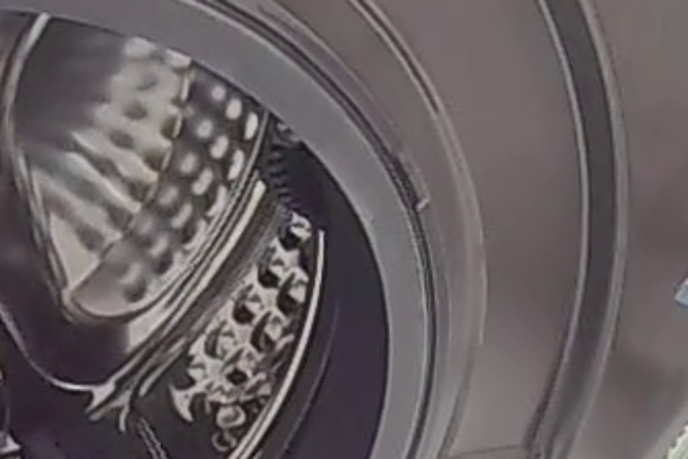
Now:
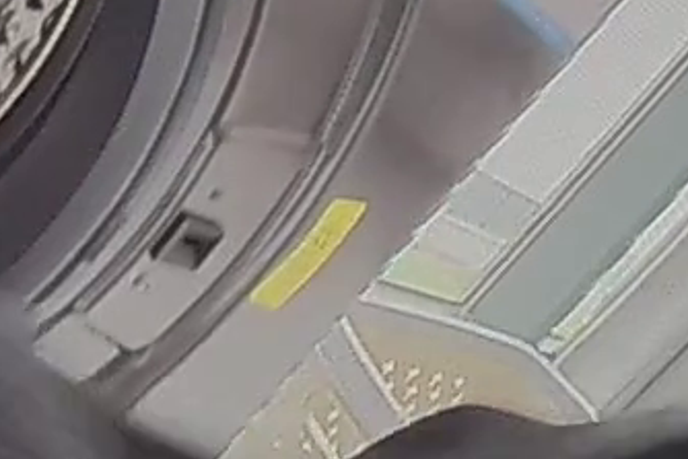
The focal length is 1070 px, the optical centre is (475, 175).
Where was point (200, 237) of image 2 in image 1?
out of view
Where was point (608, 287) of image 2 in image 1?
out of view
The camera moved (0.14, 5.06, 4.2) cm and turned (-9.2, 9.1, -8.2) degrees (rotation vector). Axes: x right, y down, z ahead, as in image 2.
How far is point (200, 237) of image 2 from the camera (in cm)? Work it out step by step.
Same point in image 1: out of view, so can't triangulate
Estimated depth: about 37.1 cm
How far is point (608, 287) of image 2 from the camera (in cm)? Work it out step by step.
Same point in image 1: out of view, so can't triangulate
Estimated depth: about 223.0 cm
